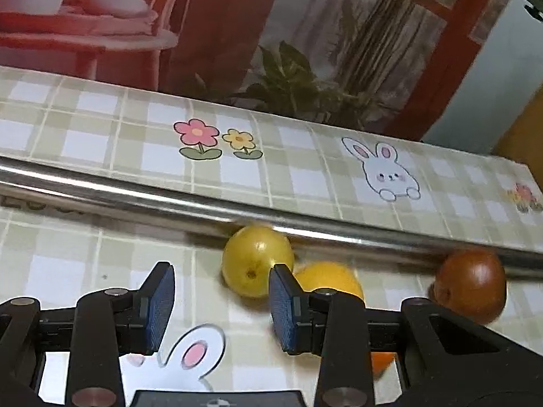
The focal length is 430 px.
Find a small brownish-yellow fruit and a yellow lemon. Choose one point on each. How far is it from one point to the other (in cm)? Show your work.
Small brownish-yellow fruit: pixel (470, 284), depth ≈ 27.7 cm
Yellow lemon: pixel (257, 248), depth ≈ 25.9 cm
Offset across the image ≈ 17.3 cm
Depth offset = 27.7 − 25.9 = 1.8 cm
Straight-line distance = √(offset across the image² + depth offset²) = √(17.3² + 1.8²) = 17.4 cm
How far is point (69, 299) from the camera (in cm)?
24.4
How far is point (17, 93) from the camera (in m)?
0.357
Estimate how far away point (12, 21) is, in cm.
49.4
